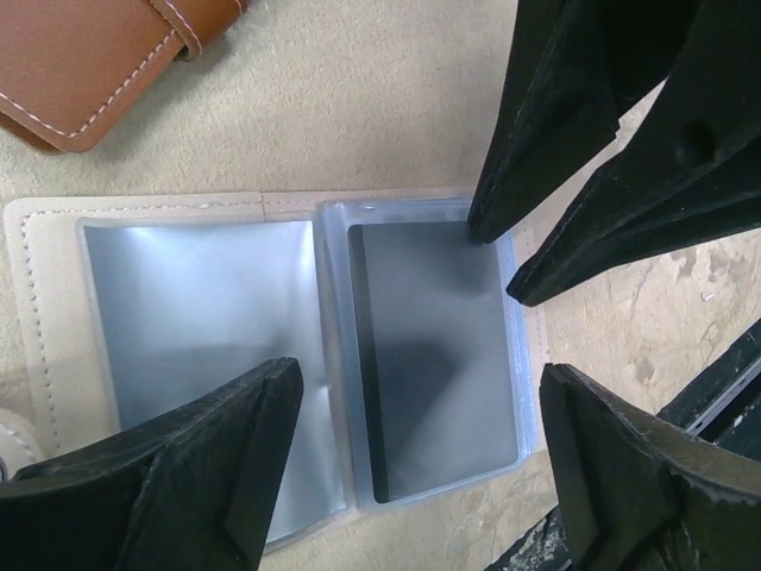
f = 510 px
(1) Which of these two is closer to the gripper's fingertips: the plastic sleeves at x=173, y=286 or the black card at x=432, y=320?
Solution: black card
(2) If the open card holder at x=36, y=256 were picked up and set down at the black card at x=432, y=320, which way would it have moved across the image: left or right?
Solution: right
